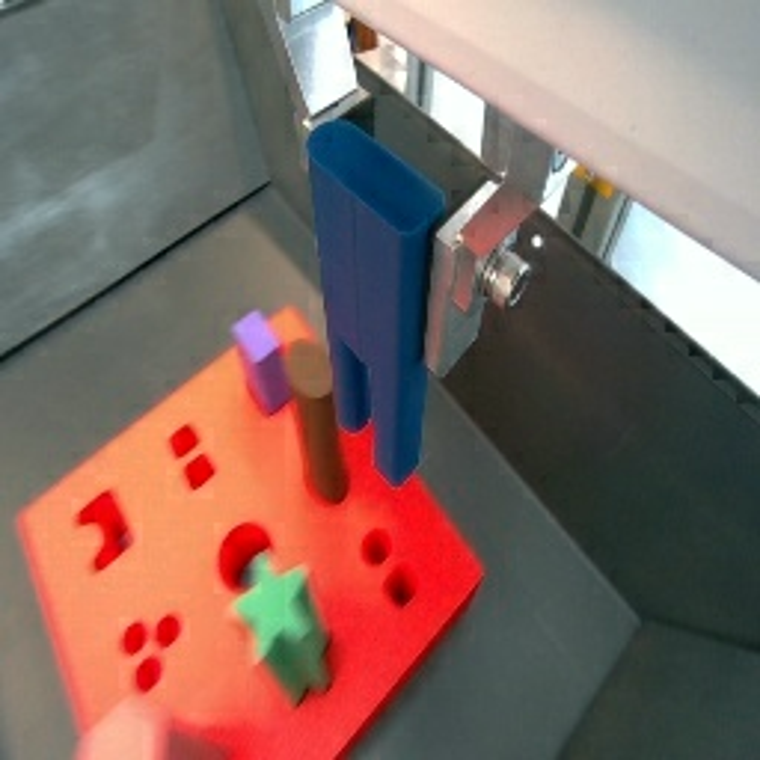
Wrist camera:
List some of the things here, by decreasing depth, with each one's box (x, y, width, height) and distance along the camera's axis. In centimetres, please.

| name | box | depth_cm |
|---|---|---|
| red peg board | [18, 350, 463, 410] | 30.9 |
| brown cylinder peg | [285, 338, 62, 167] | 25.1 |
| green star peg | [235, 552, 95, 152] | 19.5 |

